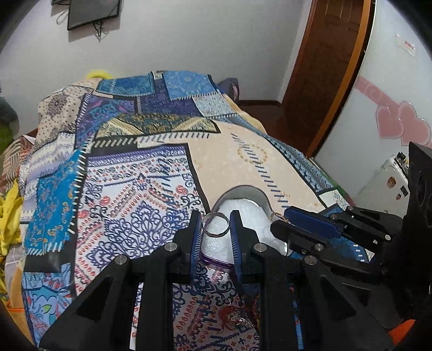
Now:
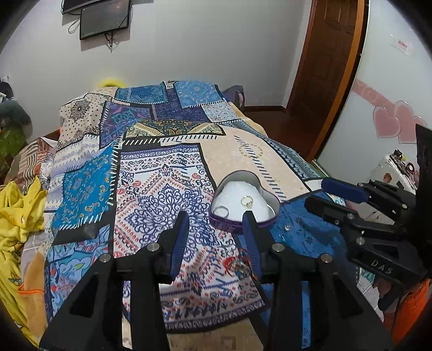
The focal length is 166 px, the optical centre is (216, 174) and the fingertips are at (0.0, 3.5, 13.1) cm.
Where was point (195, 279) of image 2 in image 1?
[183, 342]
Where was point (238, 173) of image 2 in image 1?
[238, 189]
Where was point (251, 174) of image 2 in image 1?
[255, 191]
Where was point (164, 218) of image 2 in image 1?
[138, 251]
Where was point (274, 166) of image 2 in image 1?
[281, 174]
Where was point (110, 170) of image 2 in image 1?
[74, 182]
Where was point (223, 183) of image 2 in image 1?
[218, 203]
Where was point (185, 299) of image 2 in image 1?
out of view
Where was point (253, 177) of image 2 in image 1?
[259, 194]
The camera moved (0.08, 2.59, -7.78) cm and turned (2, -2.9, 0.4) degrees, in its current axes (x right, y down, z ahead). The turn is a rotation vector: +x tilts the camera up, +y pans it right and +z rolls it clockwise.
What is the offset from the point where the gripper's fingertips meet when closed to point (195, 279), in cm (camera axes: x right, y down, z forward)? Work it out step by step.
In image 1: (183, 342)
Lens distortion: too large to triangulate
Estimated depth ≈ 15.3 cm
Right of the camera ≈ -2.2 cm
Down from the camera ≈ 11.4 cm
Offset = (right, down, depth) - fingertips = (-2.2, 11.4, 15.3) - (0.0, 3.5, 13.1) = (-2.2, 7.9, 2.2) cm
Is that point where the fingertips would close? no
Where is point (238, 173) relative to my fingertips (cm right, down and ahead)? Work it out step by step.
In image 1: (238, 189)
Lens distortion: small
With the camera's turn undone = (238, 189) rotated by (-2, 2.9, -0.4) degrees = (247, 195)
Shift in y = 195 - 173 = 22 px
Pixels from centre = 195 - 174 = 21 px
Depth = (focal length × move down - pixels from centre × move ahead) / shift = (166 × 2.59 - 21 × (-7.78)) / 22 = (429.94 - (-163.38)) / 22 = 593.32 / 22 = 27.0 cm
Right of the camera = (x - centre x) × depth / focal length = (238 - 216) × 27.0 / 166 = 3.6 cm
Down from the camera = (y - centre y) × depth / focal length = (173 - 174) × 27.0 / 166 = -0.2 cm
Offset = (right, down, depth) - fingertips = (3.6, -0.2, 27.0) - (0.0, 3.5, 13.1) = (3.6, -3.7, 13.9) cm
Is that point where the fingertips would close? no
